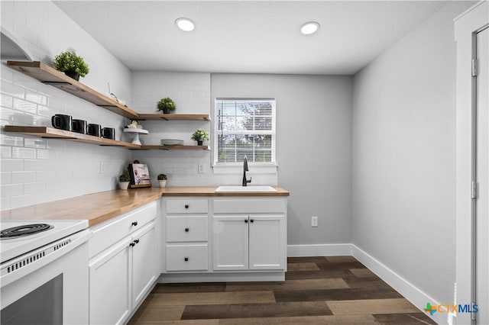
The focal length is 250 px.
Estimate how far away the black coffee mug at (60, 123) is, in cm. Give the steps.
Edges: (51, 122), (71, 122)
True size ≈ 13.7 cm
Size in the image = 71 - 51 = 20 px
Distance from the camera = focal length * true size / size in the image = 250 * 13.7 / 20 = 171.2 cm
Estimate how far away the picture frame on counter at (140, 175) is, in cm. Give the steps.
Edges: (138, 162), (138, 188)
True size ≈ 29.6 cm
Size in the image = 188 - 162 = 26 px
Distance from the camera = focal length * true size / size in the image = 250 * 29.6 / 26 = 284.6 cm
